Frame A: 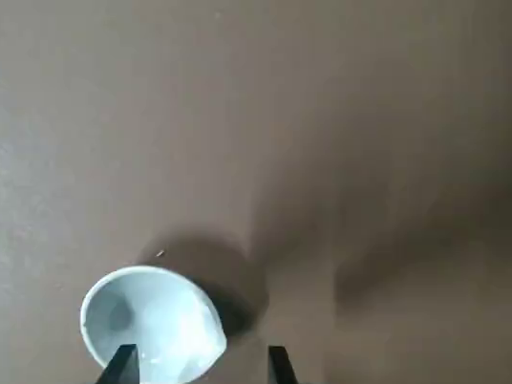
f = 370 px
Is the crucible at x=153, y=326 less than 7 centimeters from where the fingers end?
yes
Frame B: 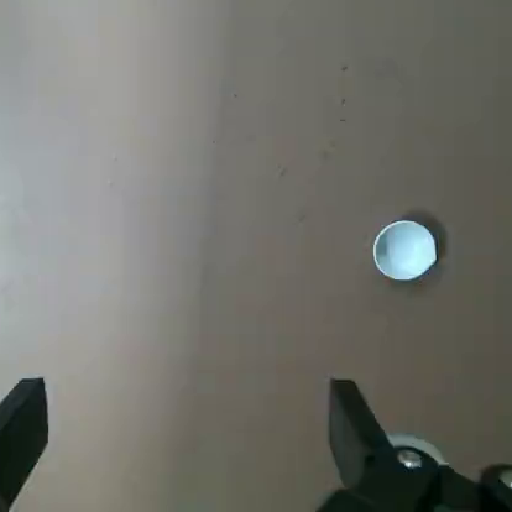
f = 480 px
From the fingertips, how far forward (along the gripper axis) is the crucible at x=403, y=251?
~37.8 centimeters
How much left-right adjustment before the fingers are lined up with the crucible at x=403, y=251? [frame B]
right by 21.4 centimeters
